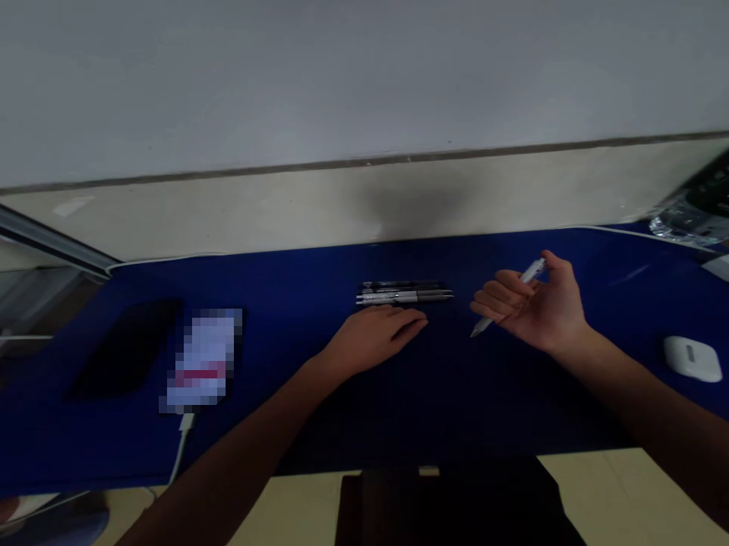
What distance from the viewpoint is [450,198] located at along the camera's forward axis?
13.98 inches

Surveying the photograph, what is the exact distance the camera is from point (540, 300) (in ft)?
0.748

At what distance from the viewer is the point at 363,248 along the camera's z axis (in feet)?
1.442

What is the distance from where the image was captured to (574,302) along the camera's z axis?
20.9 cm

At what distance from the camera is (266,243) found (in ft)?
1.446

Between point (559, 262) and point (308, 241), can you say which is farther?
point (308, 241)

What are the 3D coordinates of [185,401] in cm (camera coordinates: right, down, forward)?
(-20.8, 20.1, 32.1)

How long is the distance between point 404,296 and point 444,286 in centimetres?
6.6

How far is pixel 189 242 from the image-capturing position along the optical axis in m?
0.439

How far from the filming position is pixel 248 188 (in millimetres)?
361

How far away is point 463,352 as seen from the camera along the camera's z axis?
12.50 inches

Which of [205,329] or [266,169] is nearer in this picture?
[266,169]

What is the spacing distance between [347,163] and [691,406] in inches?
19.65

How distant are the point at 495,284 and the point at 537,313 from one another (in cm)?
5.7

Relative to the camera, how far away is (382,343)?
0.279 m

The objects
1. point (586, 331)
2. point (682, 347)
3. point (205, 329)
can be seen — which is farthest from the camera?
point (205, 329)

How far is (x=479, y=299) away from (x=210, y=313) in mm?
373

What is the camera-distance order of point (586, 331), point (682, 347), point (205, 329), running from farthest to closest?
point (205, 329)
point (682, 347)
point (586, 331)

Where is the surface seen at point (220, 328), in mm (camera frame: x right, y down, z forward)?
(-206, 107, 386)

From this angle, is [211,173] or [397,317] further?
[211,173]

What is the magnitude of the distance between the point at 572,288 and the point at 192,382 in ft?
1.484

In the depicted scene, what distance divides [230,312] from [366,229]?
0.877ft

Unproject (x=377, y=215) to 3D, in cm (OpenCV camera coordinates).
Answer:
(2.5, -12.3, 38.7)
